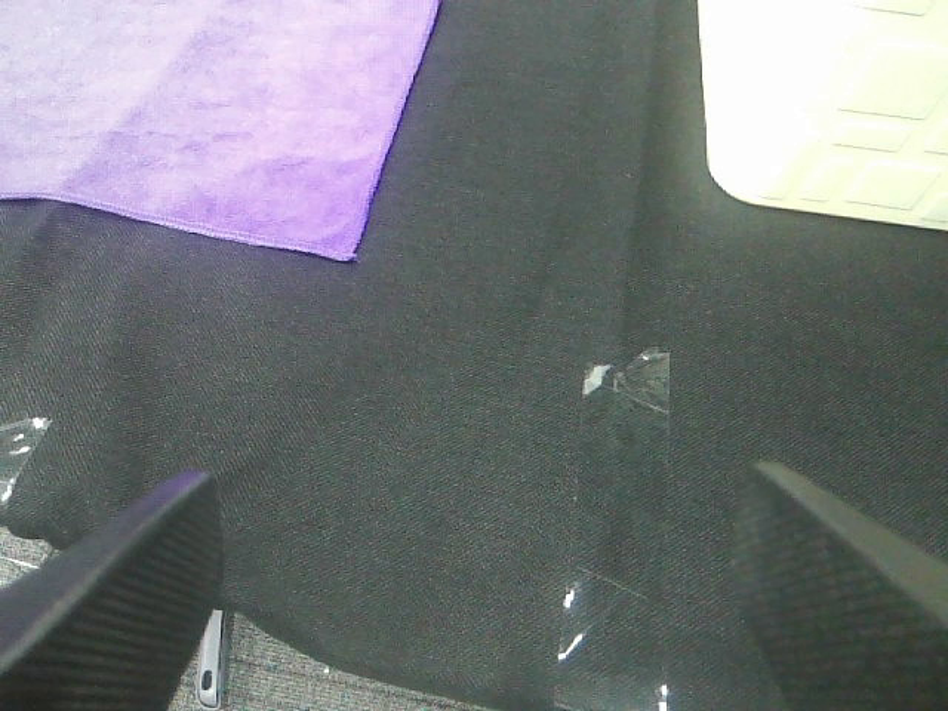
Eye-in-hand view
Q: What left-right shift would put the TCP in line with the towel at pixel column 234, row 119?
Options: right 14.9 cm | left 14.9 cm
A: left 14.9 cm
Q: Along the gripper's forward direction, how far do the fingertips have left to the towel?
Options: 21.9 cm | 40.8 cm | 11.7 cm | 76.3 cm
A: 40.8 cm
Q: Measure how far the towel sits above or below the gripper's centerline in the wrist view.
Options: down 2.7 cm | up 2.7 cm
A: up 2.7 cm
